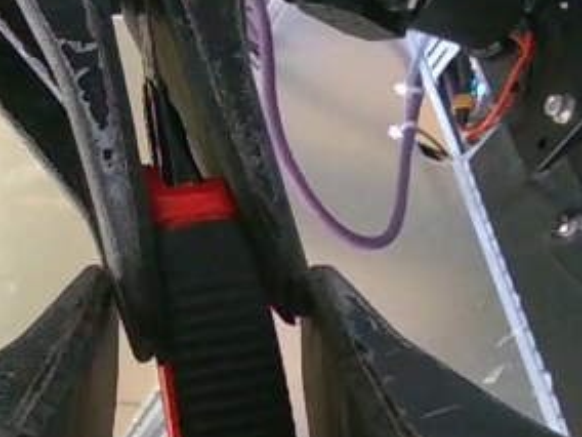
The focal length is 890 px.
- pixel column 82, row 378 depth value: 11 cm
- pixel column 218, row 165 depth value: 12 cm
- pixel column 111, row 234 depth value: 12 cm
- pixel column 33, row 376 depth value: 9 cm
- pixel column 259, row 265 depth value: 13 cm
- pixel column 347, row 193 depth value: 60 cm
